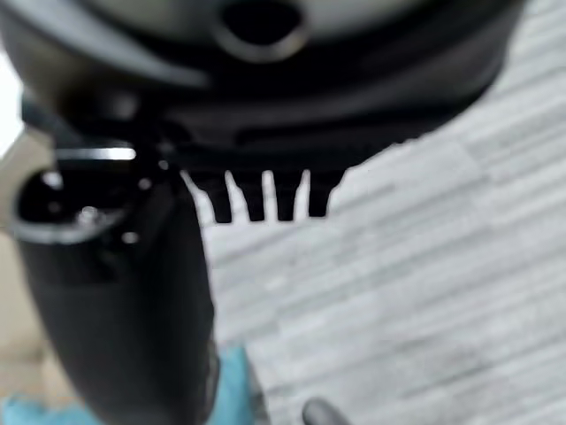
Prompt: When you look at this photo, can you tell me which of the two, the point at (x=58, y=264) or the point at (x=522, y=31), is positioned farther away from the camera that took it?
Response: The point at (x=522, y=31)

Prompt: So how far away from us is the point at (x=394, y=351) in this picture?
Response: 571 millimetres

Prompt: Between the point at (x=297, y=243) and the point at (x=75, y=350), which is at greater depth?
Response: The point at (x=297, y=243)

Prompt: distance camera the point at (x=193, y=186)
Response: 92 millimetres

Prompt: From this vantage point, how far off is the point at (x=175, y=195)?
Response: 79 millimetres

